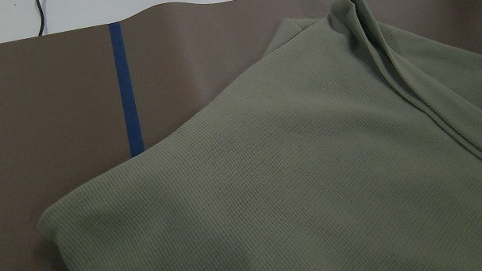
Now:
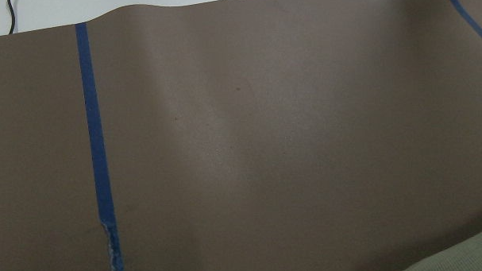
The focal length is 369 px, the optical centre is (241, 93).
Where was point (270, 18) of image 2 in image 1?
[310, 14]
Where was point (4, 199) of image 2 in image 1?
[44, 209]
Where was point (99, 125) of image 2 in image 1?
[138, 130]
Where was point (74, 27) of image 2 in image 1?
[107, 27]
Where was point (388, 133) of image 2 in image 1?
[445, 137]
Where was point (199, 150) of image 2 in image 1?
[243, 156]
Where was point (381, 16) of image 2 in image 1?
[428, 10]
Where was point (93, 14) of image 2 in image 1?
[125, 13]
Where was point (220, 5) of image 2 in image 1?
[256, 2]
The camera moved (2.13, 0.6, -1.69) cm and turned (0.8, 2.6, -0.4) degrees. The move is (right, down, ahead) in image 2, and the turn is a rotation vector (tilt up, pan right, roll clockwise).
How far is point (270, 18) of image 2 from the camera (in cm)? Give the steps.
In image 1: (310, 14)
Lens distortion: small
Without the rotation = (310, 14) rotated by (-0.8, -2.6, 0.4) degrees = (293, 20)
Shift in x = 293 − 270 = 23 px
Pixels from centre = 293 − 241 = 52 px
Depth = (focal length × move right − pixels from centre × move ahead) / shift = (369 × 2.13 − 52 × (-1.69)) / 23 = (785.97 − (-87.88)) / 23 = 873.85 / 23 = 38.0 cm
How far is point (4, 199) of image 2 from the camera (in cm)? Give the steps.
In image 1: (44, 209)
Lens distortion: small
Without the rotation = (44, 209) rotated by (-0.8, -2.6, 0.4) degrees = (20, 216)
Shift in y = 216 − 199 = 17 px
Pixels from centre = 216 − 93 = 123 px
Depth = (focal length × move down − pixels from centre × move ahead) / shift = (369 × 0.6 − 123 × (-1.69)) / 17 = (221.4 − (-207.87)) / 17 = 429.27 / 17 = 25.3 cm
